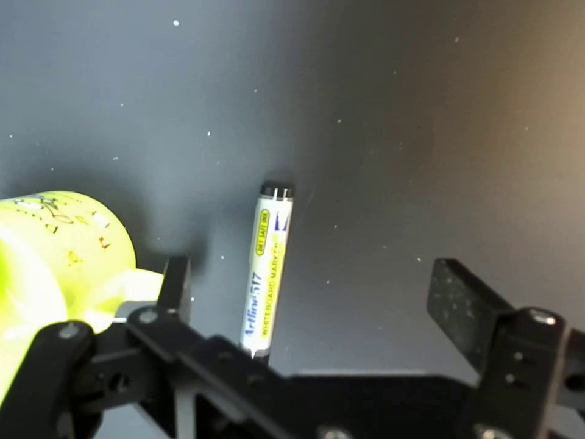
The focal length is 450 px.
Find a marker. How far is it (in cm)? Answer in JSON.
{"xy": [267, 269], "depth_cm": 24.3}
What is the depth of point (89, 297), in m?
0.19
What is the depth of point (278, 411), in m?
0.07
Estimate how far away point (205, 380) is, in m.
0.09
